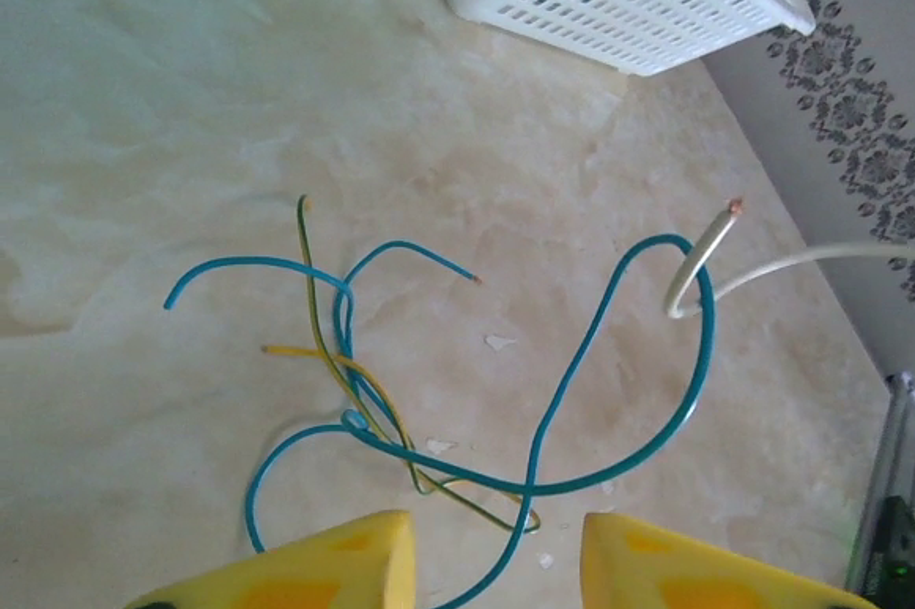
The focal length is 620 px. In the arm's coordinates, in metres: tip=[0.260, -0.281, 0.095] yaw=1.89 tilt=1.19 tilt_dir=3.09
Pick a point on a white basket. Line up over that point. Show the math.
White basket: pixel (641, 3)
Where the gripper would land: (268, 605)
Error right in the picture ≈ 0.103 m
Error up in the picture ≈ 0.279 m
Picture right, in the arm's axes = (cos(yaw), sin(yaw)) = (cos(1.89), sin(1.89)) = (-0.314, 0.949)
Picture up, in the arm's axes = (-sin(yaw), cos(yaw)) = (-0.949, -0.314)
Move = error right · picture right + error up · picture up = 0.103 · (-0.314, 0.949) + 0.279 · (-0.949, -0.314) = (-0.297, 0.010) m
Target = tip + move = (0.260, -0.281) + (-0.297, 0.010) = (-0.037, -0.271) m
Distance to move = √((-0.297)² + 0.010²) = 0.297 m
Lined up before moving (within 0.02 m)? 0.297 ≥ 0.02, so no
